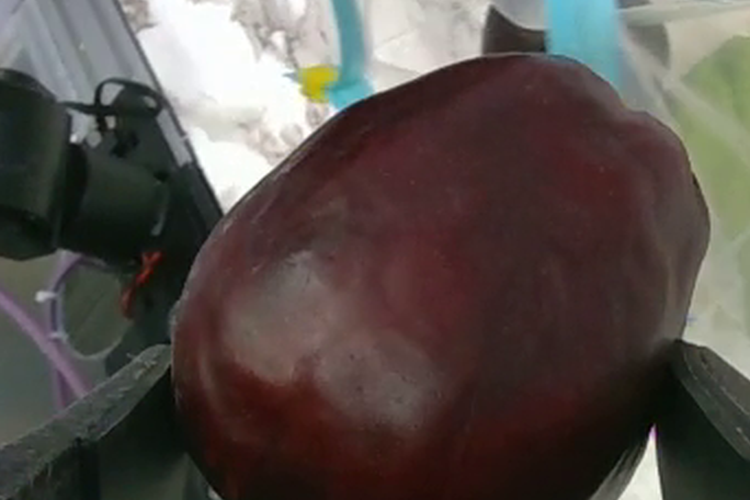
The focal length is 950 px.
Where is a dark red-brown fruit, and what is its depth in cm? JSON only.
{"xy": [433, 305], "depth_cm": 11.0}
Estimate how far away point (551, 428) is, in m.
0.11
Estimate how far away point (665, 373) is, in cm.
13.0
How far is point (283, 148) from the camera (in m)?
0.53
